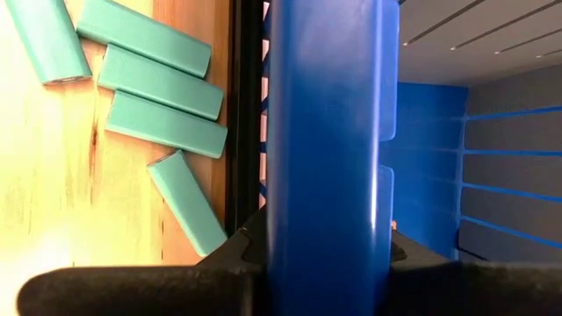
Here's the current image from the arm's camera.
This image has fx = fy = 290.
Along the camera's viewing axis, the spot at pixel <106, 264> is 7.0 inches out.
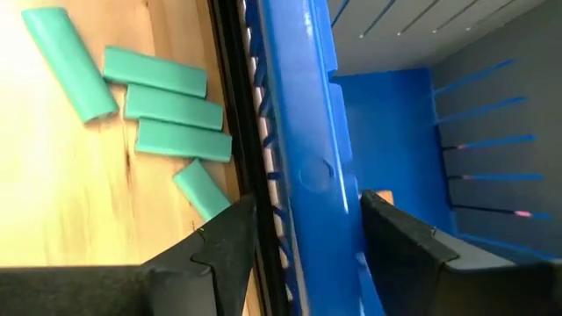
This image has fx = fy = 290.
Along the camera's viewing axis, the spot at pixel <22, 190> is 6.9 inches out.
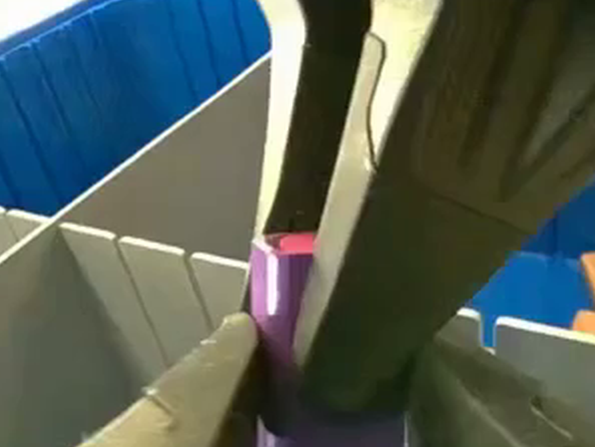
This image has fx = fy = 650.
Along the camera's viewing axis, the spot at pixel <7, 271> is 9.1 inches out.
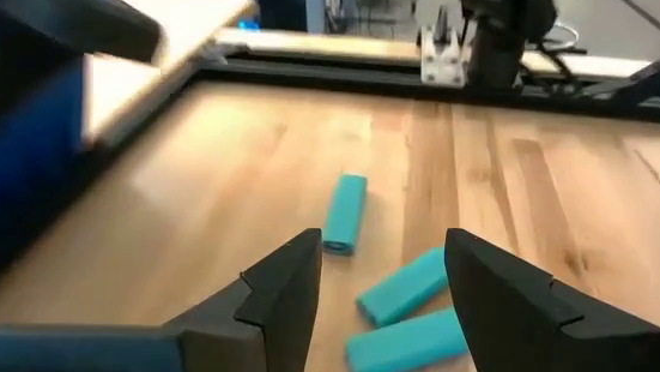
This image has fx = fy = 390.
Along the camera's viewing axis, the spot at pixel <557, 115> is 16.4 inches out.
